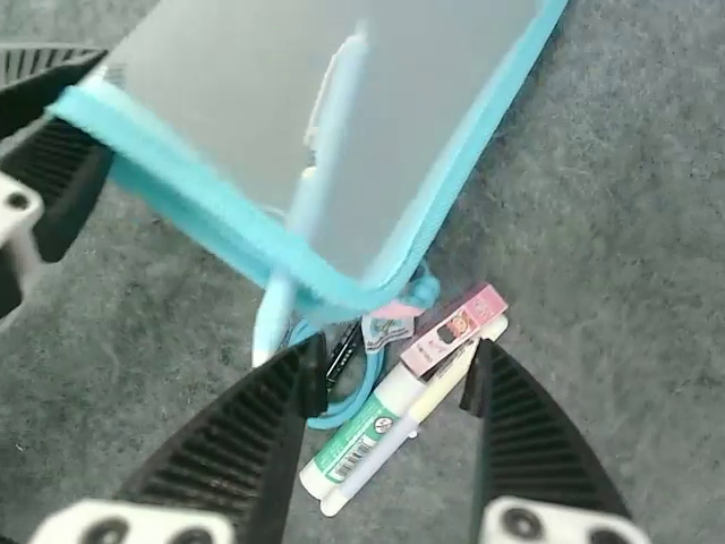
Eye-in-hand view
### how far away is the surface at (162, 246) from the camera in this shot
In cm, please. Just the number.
26.2

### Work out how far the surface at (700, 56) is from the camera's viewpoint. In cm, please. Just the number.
26.5

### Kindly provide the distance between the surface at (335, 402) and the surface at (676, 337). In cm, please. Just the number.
19.0

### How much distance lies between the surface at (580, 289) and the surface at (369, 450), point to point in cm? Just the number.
14.2

